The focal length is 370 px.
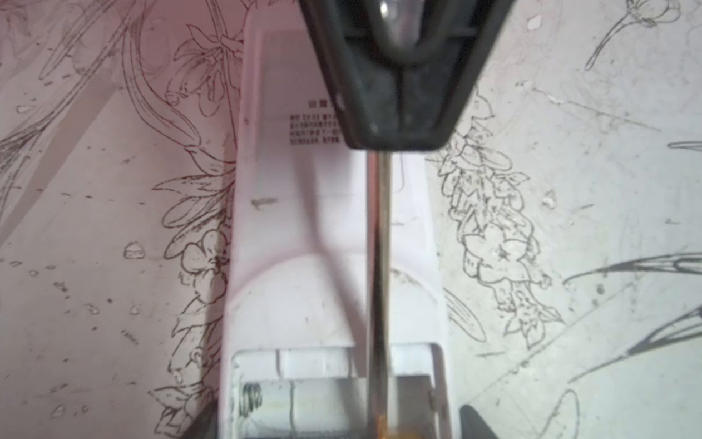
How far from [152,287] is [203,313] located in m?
0.02

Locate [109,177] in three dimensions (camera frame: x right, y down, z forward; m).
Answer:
(-0.080, -0.013, 0.121)

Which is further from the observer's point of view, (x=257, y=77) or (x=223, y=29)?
(x=223, y=29)

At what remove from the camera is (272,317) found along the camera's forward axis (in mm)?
89

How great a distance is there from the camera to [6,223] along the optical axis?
0.12 meters

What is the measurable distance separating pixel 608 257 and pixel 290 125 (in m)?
0.10

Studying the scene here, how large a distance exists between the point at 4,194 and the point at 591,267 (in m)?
0.19

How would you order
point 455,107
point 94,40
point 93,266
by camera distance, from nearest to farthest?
point 455,107
point 93,266
point 94,40

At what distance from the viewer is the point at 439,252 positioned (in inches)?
4.58

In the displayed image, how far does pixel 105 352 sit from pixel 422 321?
87 mm

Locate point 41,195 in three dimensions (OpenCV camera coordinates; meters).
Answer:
(-0.101, -0.007, 0.118)

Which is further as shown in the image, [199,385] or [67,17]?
[67,17]

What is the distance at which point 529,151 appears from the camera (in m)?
0.13

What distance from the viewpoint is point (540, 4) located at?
0.15 meters

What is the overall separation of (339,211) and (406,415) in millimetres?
51

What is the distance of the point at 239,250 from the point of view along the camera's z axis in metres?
0.10

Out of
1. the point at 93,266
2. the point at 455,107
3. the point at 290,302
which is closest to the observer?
the point at 455,107

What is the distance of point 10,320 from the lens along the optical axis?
0.10m

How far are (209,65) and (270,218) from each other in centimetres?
7.2

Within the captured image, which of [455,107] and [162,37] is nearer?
[455,107]

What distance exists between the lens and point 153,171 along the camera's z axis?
122mm

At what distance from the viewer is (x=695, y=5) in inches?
6.01

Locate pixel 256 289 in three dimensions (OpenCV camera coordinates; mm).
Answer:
(-23, 16, 91)
